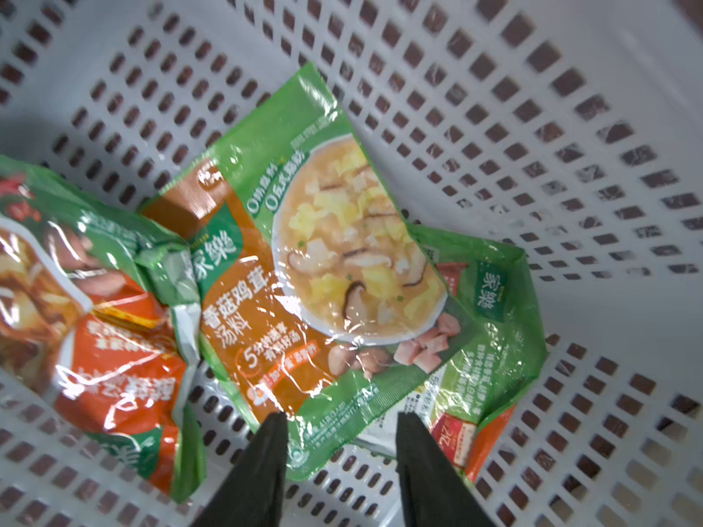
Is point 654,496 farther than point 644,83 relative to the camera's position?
Yes

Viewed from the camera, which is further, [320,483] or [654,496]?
[320,483]

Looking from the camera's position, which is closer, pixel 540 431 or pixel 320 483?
pixel 540 431

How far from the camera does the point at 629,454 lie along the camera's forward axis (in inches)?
5.05

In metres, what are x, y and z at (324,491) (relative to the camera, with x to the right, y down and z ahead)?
(-0.017, 0.127, 0.179)

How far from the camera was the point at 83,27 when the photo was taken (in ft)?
0.444

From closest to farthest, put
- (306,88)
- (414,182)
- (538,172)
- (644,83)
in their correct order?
1. (644,83)
2. (538,172)
3. (306,88)
4. (414,182)

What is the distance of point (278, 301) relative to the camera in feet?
0.488

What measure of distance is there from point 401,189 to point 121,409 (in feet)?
0.578

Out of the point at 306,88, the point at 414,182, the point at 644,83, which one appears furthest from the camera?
the point at 414,182

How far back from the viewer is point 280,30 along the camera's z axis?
13.0 centimetres

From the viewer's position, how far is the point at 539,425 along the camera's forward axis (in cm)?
15.6

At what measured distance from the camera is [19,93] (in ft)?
0.429

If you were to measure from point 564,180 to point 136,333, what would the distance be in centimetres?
19.5

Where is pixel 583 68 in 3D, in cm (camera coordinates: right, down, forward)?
(6.4, -5.1, 8.4)

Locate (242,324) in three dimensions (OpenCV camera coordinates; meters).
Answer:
(-0.056, 0.029, 0.150)

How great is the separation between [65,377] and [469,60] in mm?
210

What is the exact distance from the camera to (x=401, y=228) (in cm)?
14.9

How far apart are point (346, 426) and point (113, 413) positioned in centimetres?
11.4

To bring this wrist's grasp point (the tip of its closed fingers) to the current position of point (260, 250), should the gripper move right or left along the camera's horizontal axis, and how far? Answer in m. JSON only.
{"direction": "left", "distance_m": 0.043}

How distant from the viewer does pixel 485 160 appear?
0.127 meters

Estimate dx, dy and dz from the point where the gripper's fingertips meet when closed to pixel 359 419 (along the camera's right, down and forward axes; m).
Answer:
(0.007, 0.027, 0.062)

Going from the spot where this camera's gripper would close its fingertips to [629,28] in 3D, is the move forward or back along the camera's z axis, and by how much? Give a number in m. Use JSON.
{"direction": "back", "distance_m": 0.022}

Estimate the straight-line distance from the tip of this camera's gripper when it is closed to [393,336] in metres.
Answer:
0.063

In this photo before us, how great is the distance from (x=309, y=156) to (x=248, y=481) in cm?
12.3

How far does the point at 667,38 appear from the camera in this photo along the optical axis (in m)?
0.072

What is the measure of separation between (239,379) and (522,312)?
0.154 meters
